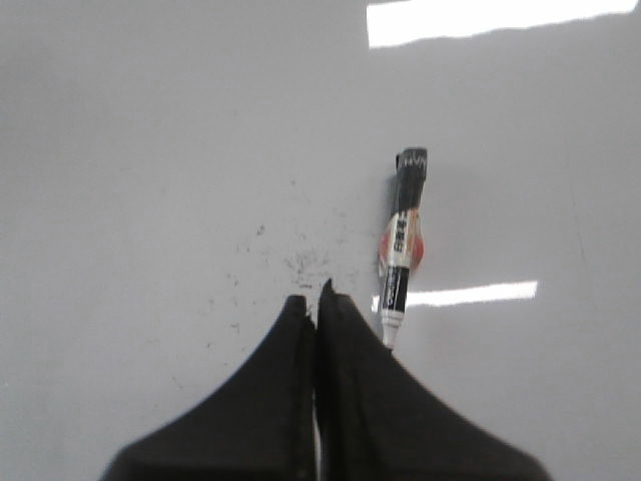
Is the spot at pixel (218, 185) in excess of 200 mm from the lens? Yes.
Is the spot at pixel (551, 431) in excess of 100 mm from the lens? Yes.
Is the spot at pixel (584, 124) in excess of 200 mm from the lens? Yes.
